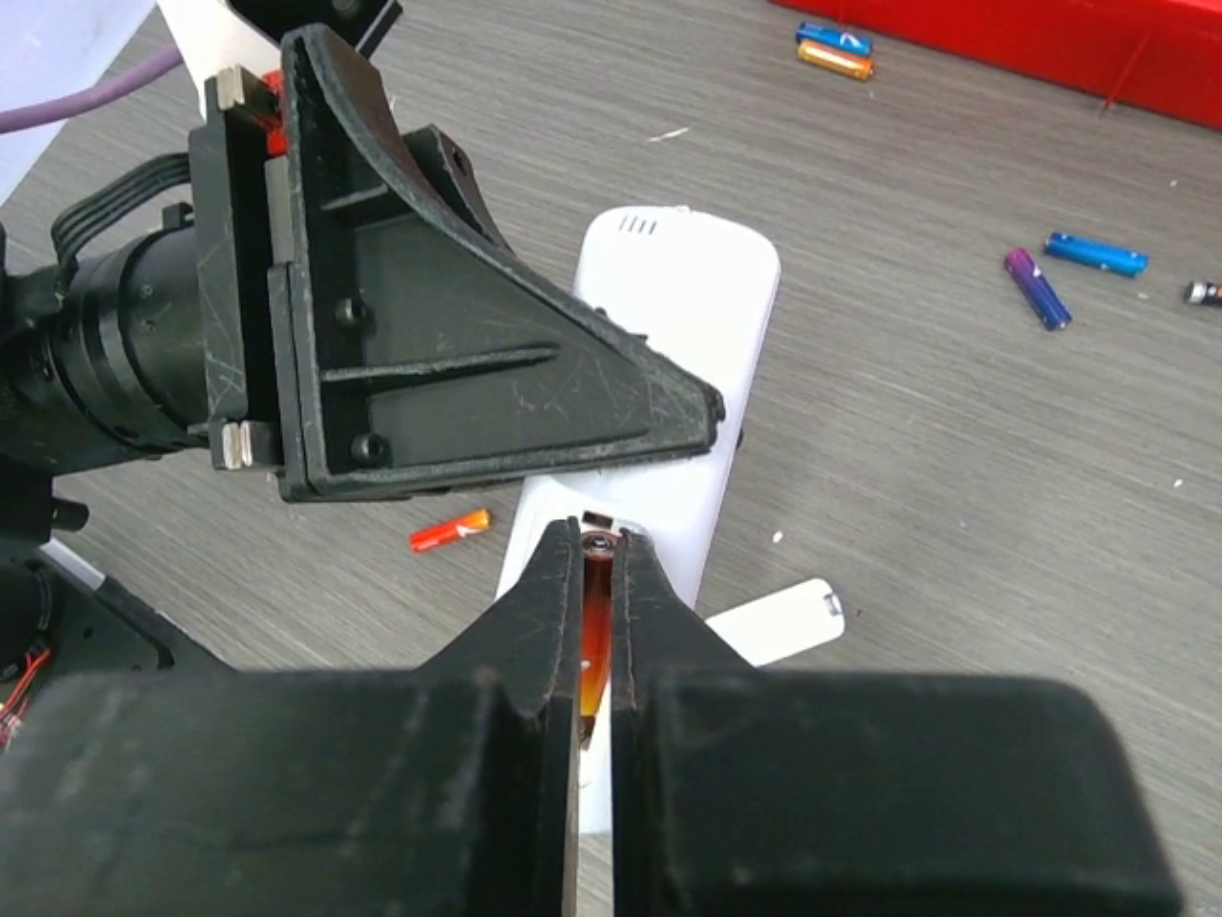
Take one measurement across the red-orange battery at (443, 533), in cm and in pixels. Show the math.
True size ≈ 4.2 cm
Edge pixels: (412, 544), (489, 518)
Apparent size = √((489 − 412)² + (544 − 518)²) = 81 px
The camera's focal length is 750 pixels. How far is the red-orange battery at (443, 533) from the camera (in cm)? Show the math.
Depth = focal length × true size / apparent size = 750 × 4.2 / 81 = 38.9 cm
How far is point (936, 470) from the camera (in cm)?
34.1
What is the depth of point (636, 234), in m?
0.161
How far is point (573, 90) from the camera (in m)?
0.448
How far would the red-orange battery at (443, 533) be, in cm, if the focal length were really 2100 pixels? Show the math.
Depth = focal length × true size / apparent size = 2100 × 4.2 / 81 = 108.9 cm
